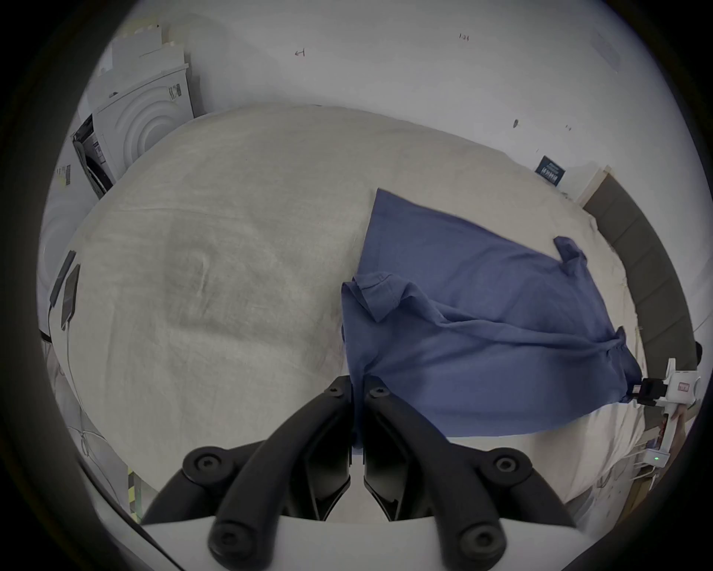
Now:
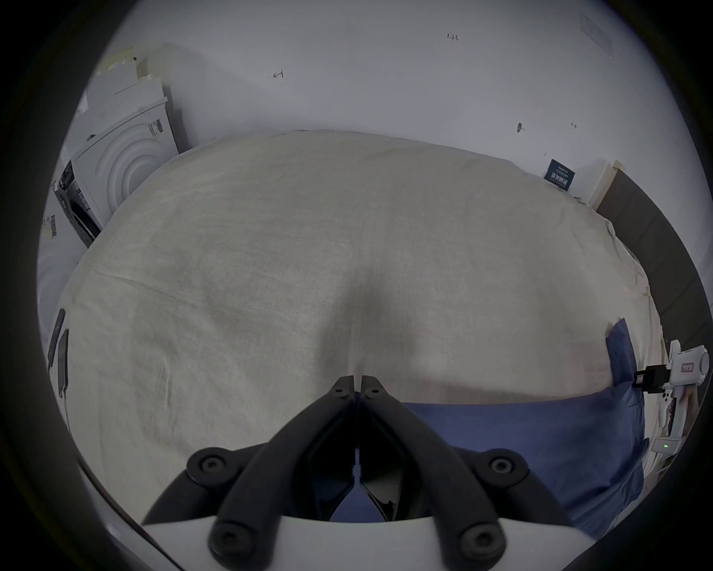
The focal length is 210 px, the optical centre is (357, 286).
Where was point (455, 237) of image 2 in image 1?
[443, 194]
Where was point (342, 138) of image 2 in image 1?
[355, 116]
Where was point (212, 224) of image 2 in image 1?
[247, 168]
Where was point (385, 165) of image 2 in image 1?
[391, 140]
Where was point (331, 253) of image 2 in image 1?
[349, 191]
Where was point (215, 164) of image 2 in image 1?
[239, 126]
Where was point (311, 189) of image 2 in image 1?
[331, 150]
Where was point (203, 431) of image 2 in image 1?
[236, 308]
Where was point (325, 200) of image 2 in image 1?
[343, 159]
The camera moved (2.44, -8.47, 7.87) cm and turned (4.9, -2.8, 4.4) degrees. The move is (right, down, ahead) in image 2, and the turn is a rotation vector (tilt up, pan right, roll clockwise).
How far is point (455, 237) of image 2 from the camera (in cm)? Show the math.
Match in image 1: (443, 194)
Lens distortion: too large to triangulate
Depth by eye ~ 28.5 cm
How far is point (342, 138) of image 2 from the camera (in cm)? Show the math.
Match in image 1: (355, 116)
Lens distortion: too large to triangulate
Depth by eye ~ 56.1 cm
